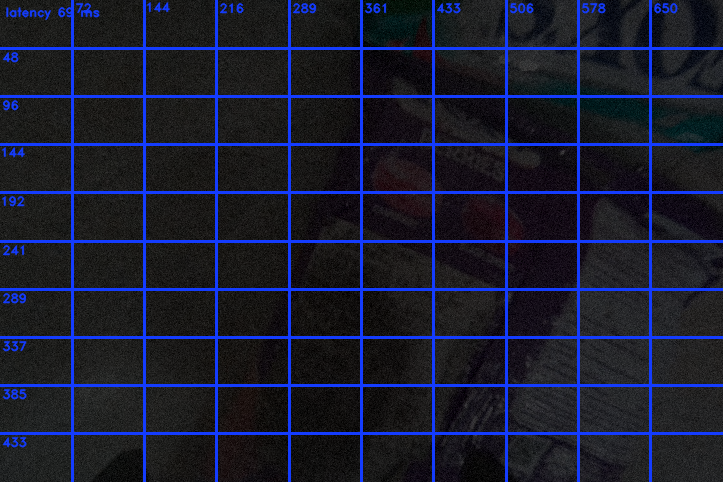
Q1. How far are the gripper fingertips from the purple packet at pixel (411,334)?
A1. 35 mm

